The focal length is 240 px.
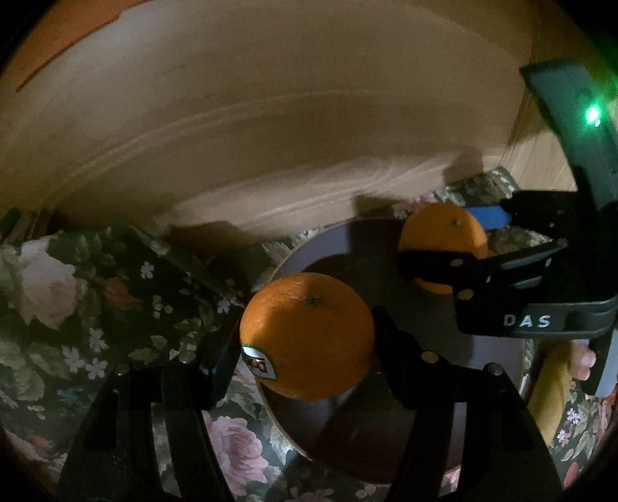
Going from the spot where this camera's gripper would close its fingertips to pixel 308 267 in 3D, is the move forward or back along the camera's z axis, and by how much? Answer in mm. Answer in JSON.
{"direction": "forward", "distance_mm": 39}

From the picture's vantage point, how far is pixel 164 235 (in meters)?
0.15

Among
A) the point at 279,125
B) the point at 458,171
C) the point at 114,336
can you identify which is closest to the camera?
the point at 114,336

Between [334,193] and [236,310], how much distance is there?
0.431 feet

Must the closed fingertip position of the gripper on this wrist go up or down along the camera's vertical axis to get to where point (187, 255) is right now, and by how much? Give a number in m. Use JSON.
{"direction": "up", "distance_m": 0.031}

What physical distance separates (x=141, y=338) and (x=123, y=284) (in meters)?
0.03

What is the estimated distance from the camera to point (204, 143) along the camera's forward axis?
12.4cm

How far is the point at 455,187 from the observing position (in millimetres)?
250

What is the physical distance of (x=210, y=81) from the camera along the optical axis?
98 millimetres

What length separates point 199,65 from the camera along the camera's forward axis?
0.09 metres

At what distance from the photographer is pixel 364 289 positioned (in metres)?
0.17

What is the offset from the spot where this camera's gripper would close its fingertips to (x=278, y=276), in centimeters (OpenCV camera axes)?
(-2.0, -1.6, 2.7)

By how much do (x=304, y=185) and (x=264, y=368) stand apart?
0.14 meters

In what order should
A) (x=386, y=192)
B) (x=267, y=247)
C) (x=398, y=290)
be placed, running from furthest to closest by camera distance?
(x=386, y=192) > (x=267, y=247) > (x=398, y=290)

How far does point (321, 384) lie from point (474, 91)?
0.29 meters

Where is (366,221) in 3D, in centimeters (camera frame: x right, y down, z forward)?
(4.8, -2.3, 19.4)

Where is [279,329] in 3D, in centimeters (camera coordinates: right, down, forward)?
(-1.1, 3.0, 8.3)

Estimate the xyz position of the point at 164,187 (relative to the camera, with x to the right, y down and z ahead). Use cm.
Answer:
(-9.4, -4.0, 13.1)

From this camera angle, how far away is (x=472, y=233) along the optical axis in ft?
0.42

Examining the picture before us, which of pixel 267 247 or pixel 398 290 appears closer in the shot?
pixel 398 290

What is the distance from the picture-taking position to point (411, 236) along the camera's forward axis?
14.7 cm

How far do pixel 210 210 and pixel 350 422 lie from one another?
0.17 m

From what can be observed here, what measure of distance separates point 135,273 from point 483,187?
1.221 ft

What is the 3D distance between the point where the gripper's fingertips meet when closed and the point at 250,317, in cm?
4.6

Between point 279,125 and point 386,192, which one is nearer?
point 279,125

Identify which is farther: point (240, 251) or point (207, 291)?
point (240, 251)

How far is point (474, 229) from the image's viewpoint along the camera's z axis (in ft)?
0.43
